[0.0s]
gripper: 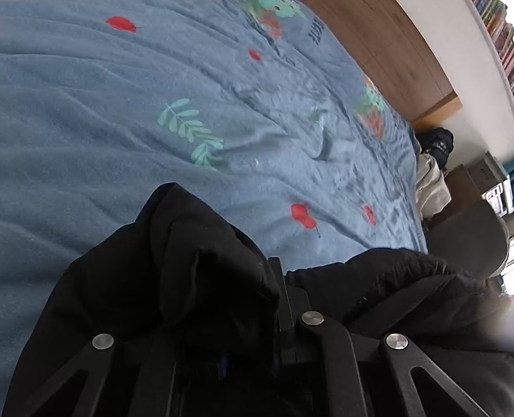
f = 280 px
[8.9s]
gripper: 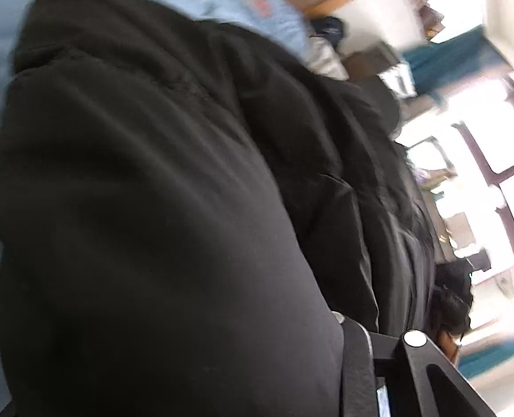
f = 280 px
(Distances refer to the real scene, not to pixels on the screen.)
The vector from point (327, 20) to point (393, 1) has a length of 59.9 cm.
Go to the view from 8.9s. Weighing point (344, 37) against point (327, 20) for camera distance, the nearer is point (327, 20).
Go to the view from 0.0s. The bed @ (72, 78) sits 19.2 cm from the camera.
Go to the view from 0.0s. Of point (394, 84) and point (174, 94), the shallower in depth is point (174, 94).
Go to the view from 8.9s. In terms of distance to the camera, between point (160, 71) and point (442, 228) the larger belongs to point (442, 228).
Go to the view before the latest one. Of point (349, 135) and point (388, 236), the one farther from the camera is point (349, 135).
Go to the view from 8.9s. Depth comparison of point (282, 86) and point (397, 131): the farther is point (397, 131).
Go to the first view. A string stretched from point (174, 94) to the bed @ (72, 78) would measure 12.0 cm.
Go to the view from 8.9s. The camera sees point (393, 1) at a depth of 135.0 cm.
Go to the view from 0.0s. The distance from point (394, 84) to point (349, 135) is 83.6 cm.
